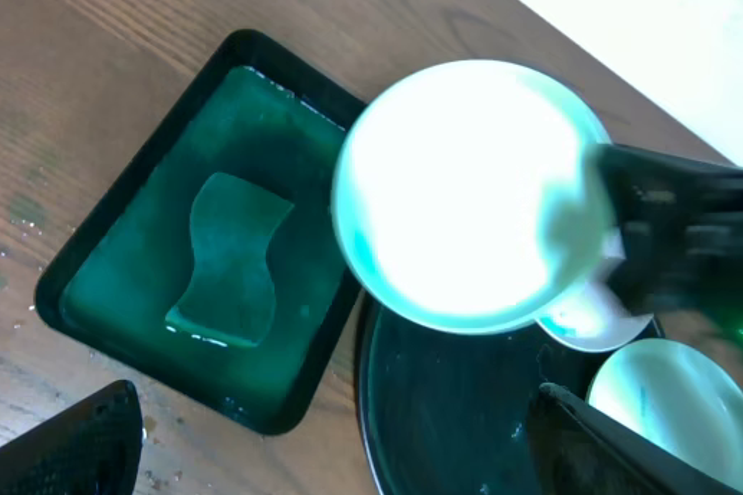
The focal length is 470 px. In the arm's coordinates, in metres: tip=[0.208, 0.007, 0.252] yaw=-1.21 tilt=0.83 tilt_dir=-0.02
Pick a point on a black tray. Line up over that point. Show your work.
Black tray: pixel (199, 370)
Spot straight below the gripper: (192, 390)
Gap right in the image ≈ 0.003 m
Gap up in the image ≈ 0.014 m
Image right, in the arm's axes = (cos(yaw), sin(yaw)) = (cos(-1.21), sin(-1.21)) = (0.353, -0.936)
Image up, in the arm's axes = (-sin(yaw), cos(yaw)) = (0.936, 0.353)
Move = gap right × image right + gap up × image up = 0.003 × (0.353, -0.936) + 0.014 × (0.936, 0.353) = (0.014, 0.002) m
New position = tip + move = (0.208, 0.007) + (0.014, 0.002) = (0.222, 0.009) m
Length of the move = √(0.014² + 0.002²) = 0.014 m
Lined up to begin with (within 0.02 m)? 0.014 < 0.02, so yes
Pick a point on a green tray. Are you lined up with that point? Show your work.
Green tray: pixel (196, 282)
Spot straight below the gripper: (192, 390)
Gap right in the image ≈ -0.005 m
Gap up in the image ≈ 0.075 m
Image right, in the arm's axes = (cos(yaw), sin(yaw)) = (cos(-1.21), sin(-1.21)) = (0.353, -0.936)
Image up, in the arm's axes = (-sin(yaw), cos(yaw)) = (0.936, 0.353)
Move = gap right × image right + gap up × image up = -0.005 × (0.353, -0.936) + 0.075 × (0.936, 0.353) = (0.068, 0.031) m
New position = tip + move = (0.208, 0.007) + (0.068, 0.031) = (0.276, 0.038) m
Length of the move = √(0.068² + 0.031²) = 0.075 m
Lined up (within 0.02 m)? 0.075 ≥ 0.02, so no
